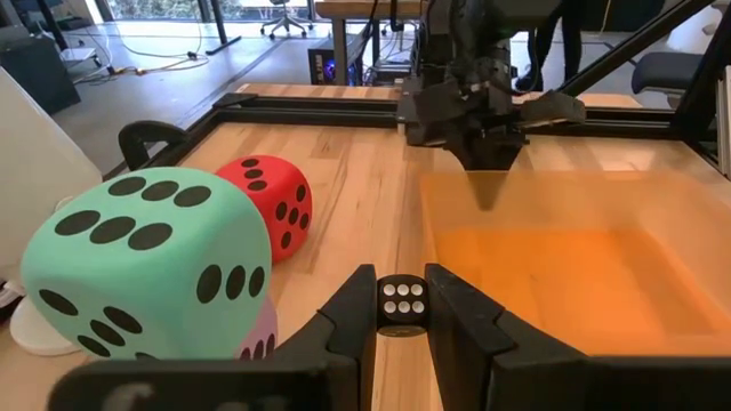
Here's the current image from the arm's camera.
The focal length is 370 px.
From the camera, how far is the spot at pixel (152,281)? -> 140 mm.
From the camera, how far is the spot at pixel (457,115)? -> 345 mm.
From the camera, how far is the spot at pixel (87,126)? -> 2671 mm.
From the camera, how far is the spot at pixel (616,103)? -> 628 mm.
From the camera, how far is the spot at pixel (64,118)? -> 2796 mm.
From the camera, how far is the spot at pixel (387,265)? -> 356 mm.
